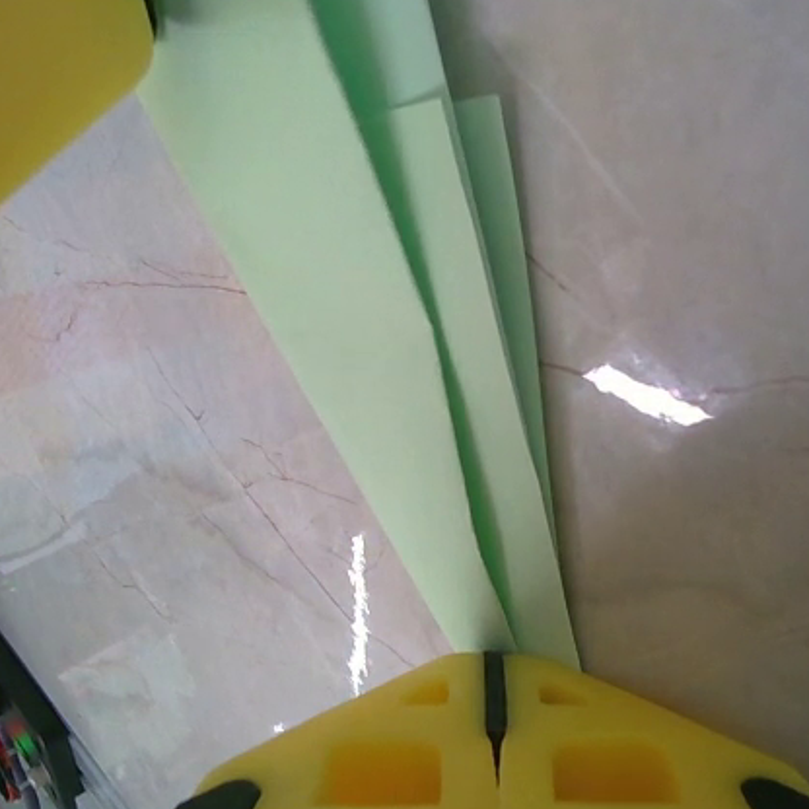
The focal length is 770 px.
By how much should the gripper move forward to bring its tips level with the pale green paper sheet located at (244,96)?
Projected onto the approach axis, the distance from the fingertips to the pale green paper sheet located at (244,96) comes to 0.019 m.
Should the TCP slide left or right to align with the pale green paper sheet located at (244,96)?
To bring the tool in line with the pale green paper sheet located at (244,96), nudge it left.
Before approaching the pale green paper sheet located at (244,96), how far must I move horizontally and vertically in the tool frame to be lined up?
The sideways and vertical offset from the gripper's axis to the pale green paper sheet located at (244,96) is 0.027 m to the left and 0.067 m up.
